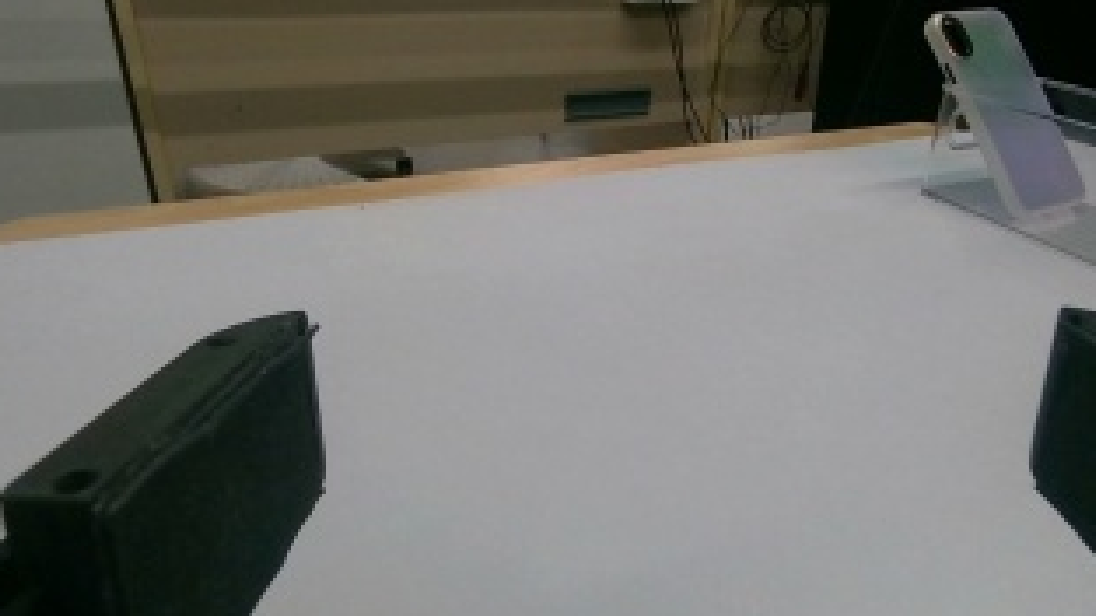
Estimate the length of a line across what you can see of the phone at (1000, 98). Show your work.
Physical size ≈ 14.5 cm
Edge pixels: (959, 10), (1053, 210)
Size in pixels = sqrt((1053 - 959)^2 + (210 - 10)^2) = 221 px
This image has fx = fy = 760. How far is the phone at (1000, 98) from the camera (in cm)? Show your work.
Distance from the camera = focal length * physical size / size in pixels = 760 * 14.5 / 221 = 49.9 cm
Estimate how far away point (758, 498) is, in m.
0.241
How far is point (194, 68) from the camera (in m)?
1.273
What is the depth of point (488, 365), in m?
0.302
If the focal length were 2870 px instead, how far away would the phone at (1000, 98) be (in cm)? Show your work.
Distance from the camera = focal length * physical size / size in pixels = 2870 * 14.5 / 221 = 188.3 cm
